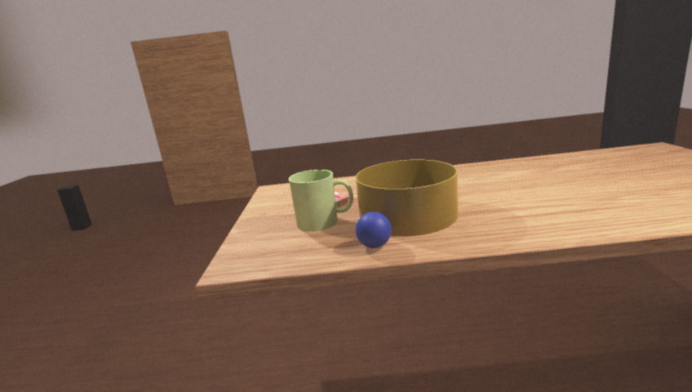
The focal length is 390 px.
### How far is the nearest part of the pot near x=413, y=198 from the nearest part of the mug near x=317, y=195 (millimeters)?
9 millimetres.

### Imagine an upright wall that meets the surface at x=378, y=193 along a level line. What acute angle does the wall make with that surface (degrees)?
1 deg.

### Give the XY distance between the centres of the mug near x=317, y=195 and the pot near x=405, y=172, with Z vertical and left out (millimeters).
202 millimetres.

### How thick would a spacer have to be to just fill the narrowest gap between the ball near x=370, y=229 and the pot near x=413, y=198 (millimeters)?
18 millimetres.

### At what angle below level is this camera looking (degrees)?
19 deg.

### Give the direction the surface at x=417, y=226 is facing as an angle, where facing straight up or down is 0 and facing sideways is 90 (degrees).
90 deg.

